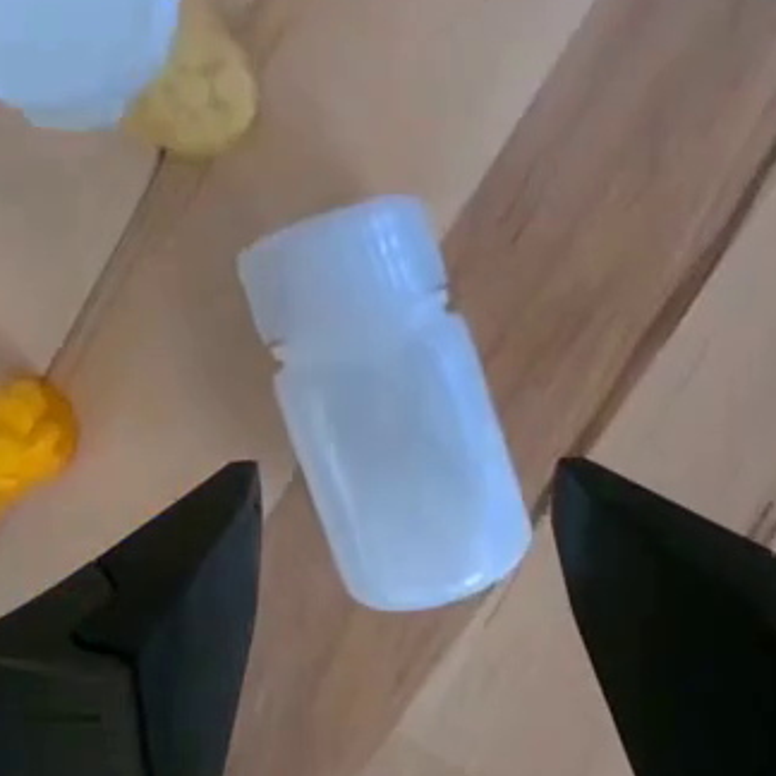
With depth held fixed, what translation aligns the gripper with the white bottle, in inches?
left by 0.2in and up by 0.5in
So how far away from us is the white bottle in this picture, in inches?
4.1in
